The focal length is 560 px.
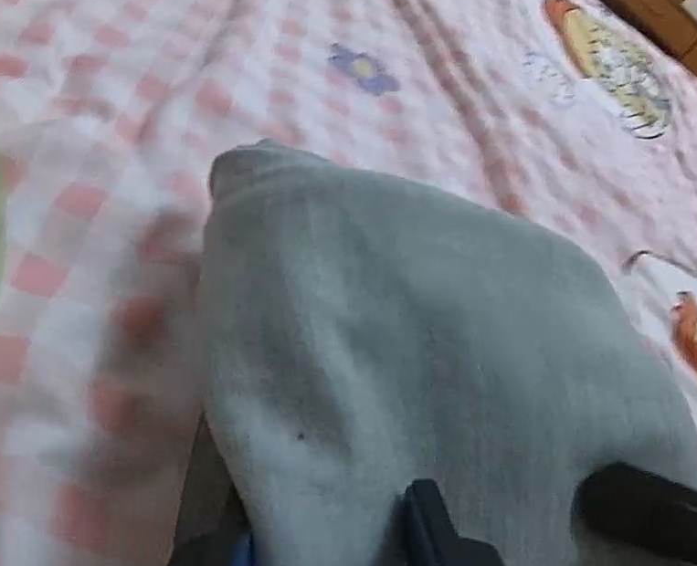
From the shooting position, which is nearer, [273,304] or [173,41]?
[273,304]

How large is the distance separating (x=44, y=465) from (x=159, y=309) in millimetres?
64

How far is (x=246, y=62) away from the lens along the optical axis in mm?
302

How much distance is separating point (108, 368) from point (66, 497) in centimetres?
4.1

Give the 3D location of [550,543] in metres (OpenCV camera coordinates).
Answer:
(0.051, 0.064, 0.123)

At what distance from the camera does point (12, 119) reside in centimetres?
19.7

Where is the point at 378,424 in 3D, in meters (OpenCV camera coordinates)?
(0.007, 0.030, 0.117)

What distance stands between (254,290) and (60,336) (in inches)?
2.74

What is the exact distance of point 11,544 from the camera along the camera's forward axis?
0.371 feet

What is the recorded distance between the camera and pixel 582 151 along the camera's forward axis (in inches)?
20.92

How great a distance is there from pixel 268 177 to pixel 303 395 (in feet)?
0.199

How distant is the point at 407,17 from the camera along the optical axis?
20.10 inches

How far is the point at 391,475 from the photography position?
0.112 metres

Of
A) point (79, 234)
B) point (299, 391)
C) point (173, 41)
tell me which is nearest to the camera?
point (299, 391)

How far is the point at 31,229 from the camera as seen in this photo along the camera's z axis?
16.9 centimetres

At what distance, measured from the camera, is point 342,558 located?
97mm

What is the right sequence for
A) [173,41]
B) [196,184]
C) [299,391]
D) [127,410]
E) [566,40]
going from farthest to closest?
1. [566,40]
2. [173,41]
3. [196,184]
4. [127,410]
5. [299,391]

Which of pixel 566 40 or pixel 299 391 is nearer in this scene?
pixel 299 391

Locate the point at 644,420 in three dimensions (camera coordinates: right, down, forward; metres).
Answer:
(0.084, 0.036, 0.139)

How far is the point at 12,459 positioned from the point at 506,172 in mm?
370

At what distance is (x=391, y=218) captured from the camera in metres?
0.142

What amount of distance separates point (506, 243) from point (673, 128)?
0.869m

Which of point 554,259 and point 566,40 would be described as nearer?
point 554,259
